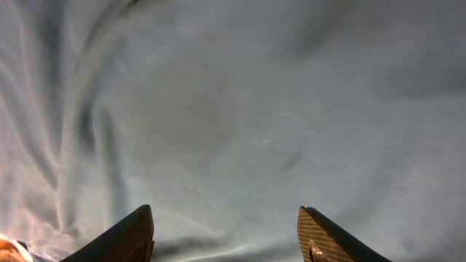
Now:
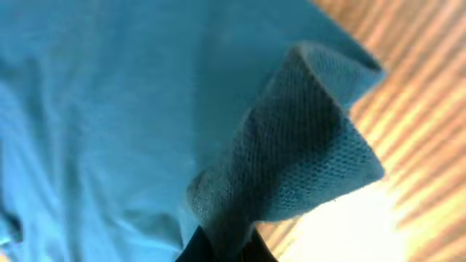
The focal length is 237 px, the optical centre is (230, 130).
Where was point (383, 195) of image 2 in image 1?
out of view
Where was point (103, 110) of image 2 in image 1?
[165, 55]
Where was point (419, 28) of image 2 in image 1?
out of view
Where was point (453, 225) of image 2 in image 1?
out of view
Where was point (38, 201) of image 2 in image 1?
[21, 151]
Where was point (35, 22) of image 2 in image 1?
out of view
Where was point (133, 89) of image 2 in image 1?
[228, 35]
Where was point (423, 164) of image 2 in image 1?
out of view
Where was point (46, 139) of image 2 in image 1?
[56, 79]
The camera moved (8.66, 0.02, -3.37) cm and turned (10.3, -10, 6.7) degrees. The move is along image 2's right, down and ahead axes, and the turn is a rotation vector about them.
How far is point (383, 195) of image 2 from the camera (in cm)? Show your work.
Same point in image 1: out of view, so can't triangulate
Depth: about 12.9 cm
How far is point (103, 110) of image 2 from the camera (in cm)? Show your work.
Same point in image 1: (165, 55)
Lens distortion: small
Corrected for the turn = (165, 55) rotated by (-10.3, 10, -6.7) degrees = (204, 107)
Shift in x = 204 - 103 = 101 px
Pixels from centre = 204 - 230 = -26 px
Depth = (focal length * move right - pixels from centre * move ahead) / shift = (237 * 8.66 - (-26) * (-3.37)) / 101 = (2052.42 - 87.62) / 101 = 1964.8 / 101 = 19.5 cm
